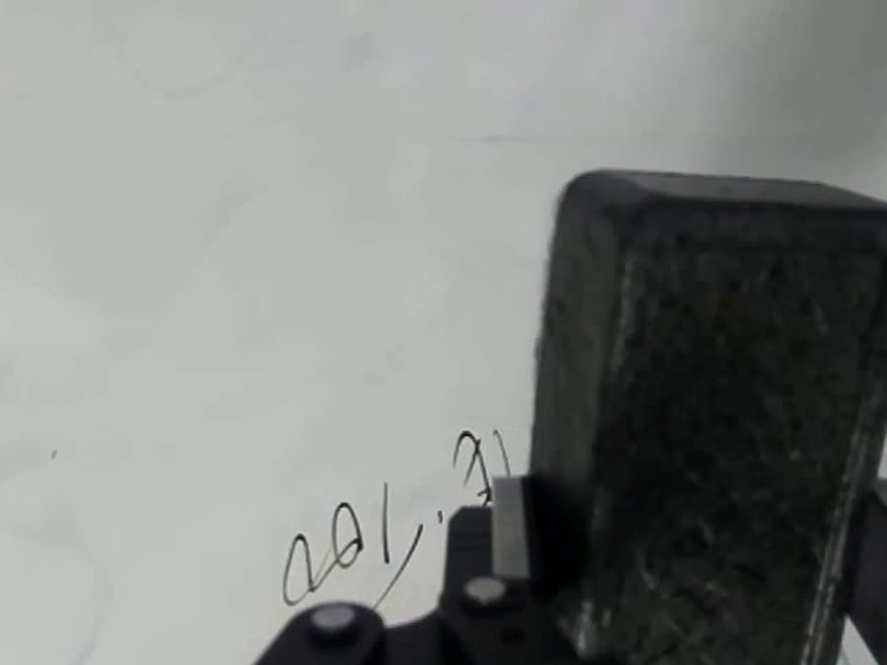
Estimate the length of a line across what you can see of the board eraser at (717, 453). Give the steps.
True span ≈ 5.2 cm
Opposite edges: (535, 409), (862, 489)
Span in the image = √((862 - 535)² + (489 - 409)²) = 337 px
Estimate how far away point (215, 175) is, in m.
0.422
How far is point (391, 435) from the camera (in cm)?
39.9
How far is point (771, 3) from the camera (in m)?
0.450
